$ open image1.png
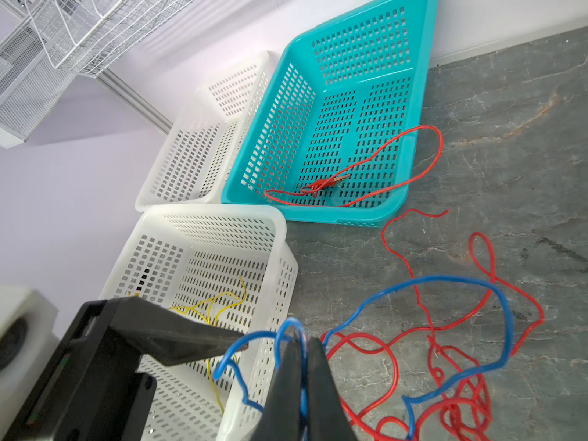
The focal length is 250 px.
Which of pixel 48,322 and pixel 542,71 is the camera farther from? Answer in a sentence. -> Of pixel 48,322 and pixel 542,71, the one with the larger depth is pixel 542,71.
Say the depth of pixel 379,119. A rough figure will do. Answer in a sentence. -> The distance between the camera and pixel 379,119 comes out to 41 centimetres.
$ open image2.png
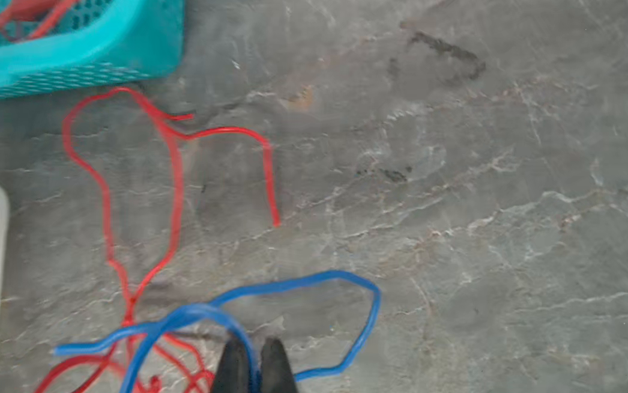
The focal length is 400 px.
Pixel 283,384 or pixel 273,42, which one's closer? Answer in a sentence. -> Of pixel 283,384 and pixel 273,42, the one nearer the lens is pixel 283,384.
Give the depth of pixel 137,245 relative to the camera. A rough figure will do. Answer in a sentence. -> The depth of pixel 137,245 is 24 centimetres.
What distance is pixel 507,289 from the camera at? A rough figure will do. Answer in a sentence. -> Looking through the camera, pixel 507,289 is about 21 centimetres away.
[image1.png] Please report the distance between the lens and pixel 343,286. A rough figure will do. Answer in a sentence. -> The range from the camera to pixel 343,286 is 33 centimetres.
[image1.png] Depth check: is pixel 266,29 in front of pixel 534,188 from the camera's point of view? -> No.
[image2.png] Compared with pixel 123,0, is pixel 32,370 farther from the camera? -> Yes.
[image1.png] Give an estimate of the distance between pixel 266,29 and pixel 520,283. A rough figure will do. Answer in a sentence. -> The 3D distance between pixel 266,29 and pixel 520,283 comes to 55 centimetres.
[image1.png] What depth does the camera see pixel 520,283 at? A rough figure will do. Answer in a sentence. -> Pixel 520,283 appears at a camera distance of 23 centimetres.
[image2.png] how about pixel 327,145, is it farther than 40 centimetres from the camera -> No.
